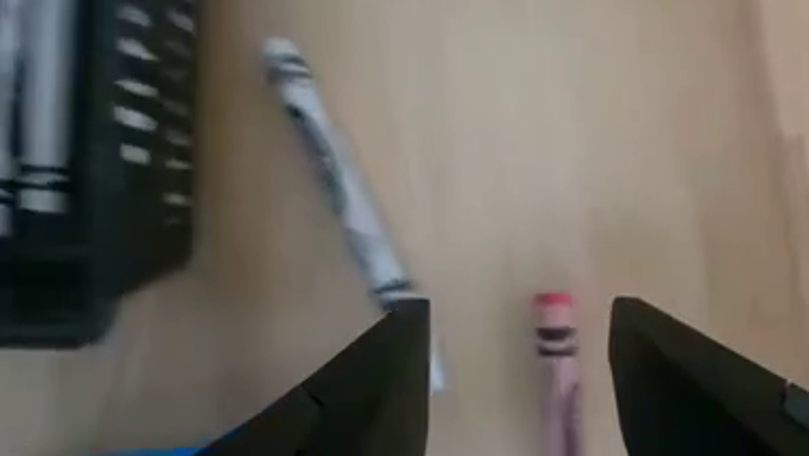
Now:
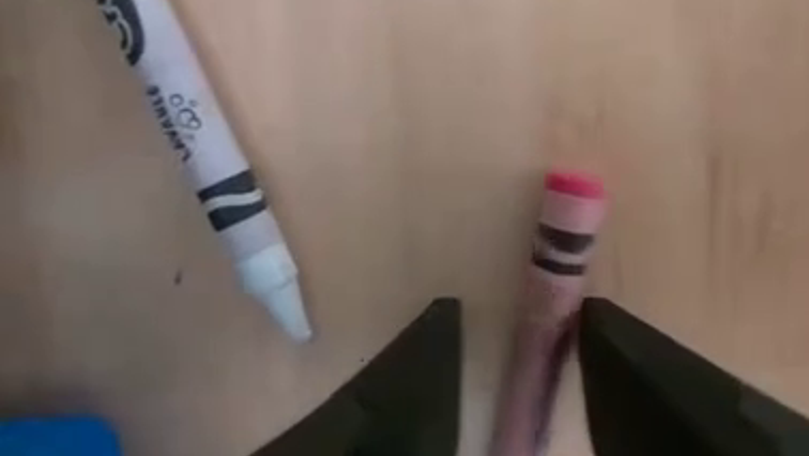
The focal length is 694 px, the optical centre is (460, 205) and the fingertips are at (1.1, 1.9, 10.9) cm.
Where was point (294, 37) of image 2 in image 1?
[433, 195]
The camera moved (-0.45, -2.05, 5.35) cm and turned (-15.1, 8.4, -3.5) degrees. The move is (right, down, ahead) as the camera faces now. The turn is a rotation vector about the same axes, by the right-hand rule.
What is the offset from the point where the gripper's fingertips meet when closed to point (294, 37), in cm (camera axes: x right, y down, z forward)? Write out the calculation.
Match in image 1: (433, 195)
Lens distortion: small
Corrected for the turn = (433, 195) rotated by (15.1, -8.4, 3.5) degrees = (333, 0)
Shift in x = 333 - 294 = 39 px
Pixels from centre = 333 - 460 = -127 px
Depth = (focal length · move right - pixels from centre · move ahead) / shift = (694 · (-0.45) - (-127) · 5.35) / 39 = (-312.3 - (-679.45)) / 39 = 367.15 / 39 = 9.4 cm
Right of the camera = (x - centre x) · depth / focal length = (294 - 460) · 9.4 / 694 = -2.2 cm
Down from the camera = (y - centre y) · depth / focal length = (37 - 205) · 9.4 / 694 = -2.3 cm
From the fingertips = (right, down, depth) - fingertips = (-2.2, -2.3, 9.4) - (1.1, 1.9, 10.9) = (-3.3, -4.2, -1.5) cm
Between the fingers? no
